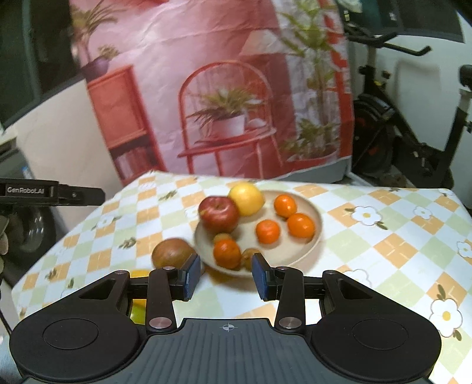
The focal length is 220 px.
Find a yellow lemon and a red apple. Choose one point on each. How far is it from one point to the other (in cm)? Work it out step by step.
Yellow lemon: at (246, 196), depth ≈ 35.4 cm
Red apple: at (218, 214), depth ≈ 31.8 cm
Gap across the image ≈ 5.1 cm
Depth gap = 35.4 − 31.8 = 3.6 cm
Distance = √(gap across the image² + depth gap²) = √(5.1² + 3.6²) = 6.2 cm
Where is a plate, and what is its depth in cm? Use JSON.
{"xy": [289, 250], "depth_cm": 29.4}
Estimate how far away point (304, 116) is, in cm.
95.5
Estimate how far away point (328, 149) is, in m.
1.07
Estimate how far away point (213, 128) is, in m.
0.88
